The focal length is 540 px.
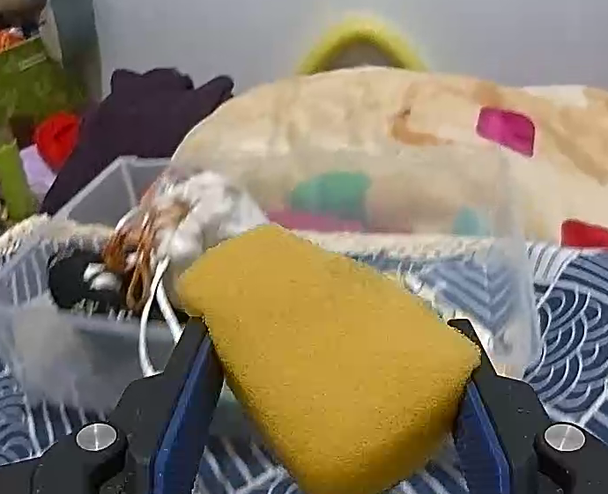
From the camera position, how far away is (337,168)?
329 millimetres

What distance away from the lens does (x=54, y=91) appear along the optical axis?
1584 mm

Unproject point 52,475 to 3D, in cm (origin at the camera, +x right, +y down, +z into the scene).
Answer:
(-3.8, 3.5, 7.2)

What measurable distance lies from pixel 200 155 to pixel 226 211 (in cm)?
52.1

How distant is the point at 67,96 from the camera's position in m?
1.653

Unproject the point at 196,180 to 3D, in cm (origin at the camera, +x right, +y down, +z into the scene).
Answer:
(-5.0, -3.0, 25.0)

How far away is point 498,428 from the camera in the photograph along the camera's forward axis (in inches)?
3.17

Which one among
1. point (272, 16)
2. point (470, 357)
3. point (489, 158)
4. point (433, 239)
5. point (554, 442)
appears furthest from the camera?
point (272, 16)

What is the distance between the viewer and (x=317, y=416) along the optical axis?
94 millimetres

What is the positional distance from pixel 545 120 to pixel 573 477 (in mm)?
753

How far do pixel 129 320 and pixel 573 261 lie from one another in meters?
0.243

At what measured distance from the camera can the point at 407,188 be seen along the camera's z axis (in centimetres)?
32.4

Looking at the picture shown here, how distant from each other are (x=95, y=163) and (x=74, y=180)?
0.144 feet

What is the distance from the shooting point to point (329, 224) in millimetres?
356

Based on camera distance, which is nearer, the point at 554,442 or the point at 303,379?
the point at 554,442

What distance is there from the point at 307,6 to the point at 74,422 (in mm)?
1443

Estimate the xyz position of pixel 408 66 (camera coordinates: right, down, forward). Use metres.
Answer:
(0.294, -0.507, 1.462)

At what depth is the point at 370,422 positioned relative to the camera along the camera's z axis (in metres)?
0.092

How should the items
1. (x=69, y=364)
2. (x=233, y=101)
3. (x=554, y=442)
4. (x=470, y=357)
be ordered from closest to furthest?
1. (x=554, y=442)
2. (x=470, y=357)
3. (x=69, y=364)
4. (x=233, y=101)

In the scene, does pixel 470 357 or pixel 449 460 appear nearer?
pixel 470 357

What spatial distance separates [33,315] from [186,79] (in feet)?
2.965

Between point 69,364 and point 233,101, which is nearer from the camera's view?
point 69,364

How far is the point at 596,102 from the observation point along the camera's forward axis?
29.02 inches
